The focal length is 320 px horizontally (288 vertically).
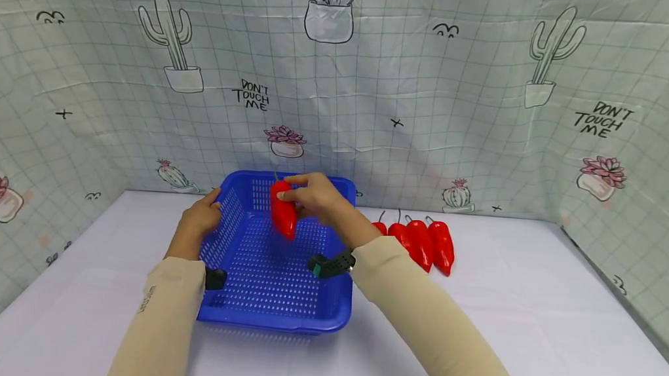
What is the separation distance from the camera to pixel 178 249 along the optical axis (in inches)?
16.20

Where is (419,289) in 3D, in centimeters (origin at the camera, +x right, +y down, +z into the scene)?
(8.8, 11.8, 34.7)

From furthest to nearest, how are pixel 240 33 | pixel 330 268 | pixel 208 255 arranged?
pixel 208 255 → pixel 240 33 → pixel 330 268

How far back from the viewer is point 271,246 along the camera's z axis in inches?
24.65

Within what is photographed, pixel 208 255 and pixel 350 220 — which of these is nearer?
pixel 350 220

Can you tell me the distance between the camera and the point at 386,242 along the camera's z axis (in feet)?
1.28

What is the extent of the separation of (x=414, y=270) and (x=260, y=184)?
1.372ft

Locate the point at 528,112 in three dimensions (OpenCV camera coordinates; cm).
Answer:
(33.2, -14.5, 56.5)

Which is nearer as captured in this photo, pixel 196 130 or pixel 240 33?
pixel 240 33

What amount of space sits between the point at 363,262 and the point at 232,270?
0.951 feet

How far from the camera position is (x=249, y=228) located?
0.66 metres

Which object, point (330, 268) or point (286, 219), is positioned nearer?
point (330, 268)

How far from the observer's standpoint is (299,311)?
52.0 cm

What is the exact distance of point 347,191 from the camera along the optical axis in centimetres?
63.6

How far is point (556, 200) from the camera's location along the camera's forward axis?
2.244 feet

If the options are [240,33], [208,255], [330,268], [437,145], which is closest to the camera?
[330,268]

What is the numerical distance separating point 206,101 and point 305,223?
0.32 meters

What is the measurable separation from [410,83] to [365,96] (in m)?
0.07

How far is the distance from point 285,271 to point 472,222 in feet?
1.40

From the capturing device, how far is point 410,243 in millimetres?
628

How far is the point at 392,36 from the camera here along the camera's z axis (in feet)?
1.54

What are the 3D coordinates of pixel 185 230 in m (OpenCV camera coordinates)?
(-0.214, 0.067, 0.447)

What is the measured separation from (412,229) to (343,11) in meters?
0.45
